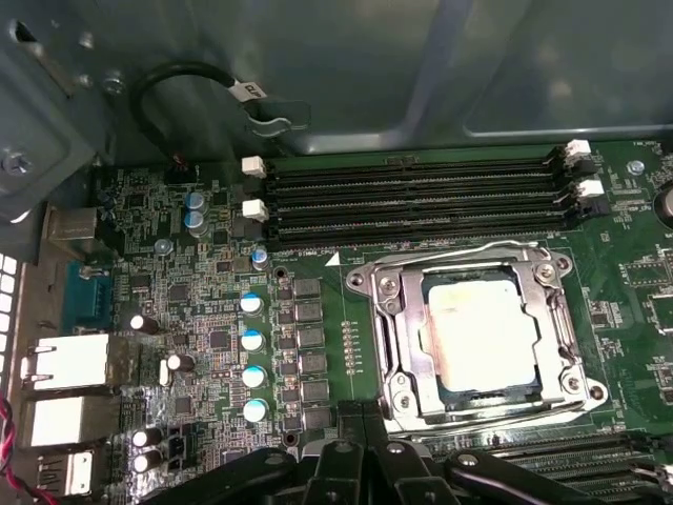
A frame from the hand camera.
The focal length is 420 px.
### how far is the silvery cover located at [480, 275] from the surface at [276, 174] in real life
about 100 mm

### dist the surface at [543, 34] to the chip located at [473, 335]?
about 112 mm

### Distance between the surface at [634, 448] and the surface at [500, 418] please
about 53 mm

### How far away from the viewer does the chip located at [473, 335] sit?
about 168 mm

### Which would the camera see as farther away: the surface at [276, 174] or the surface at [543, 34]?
the surface at [276, 174]

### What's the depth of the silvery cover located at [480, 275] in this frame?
about 182 mm

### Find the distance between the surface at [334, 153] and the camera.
about 200 mm

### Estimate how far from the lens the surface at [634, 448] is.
about 160 mm

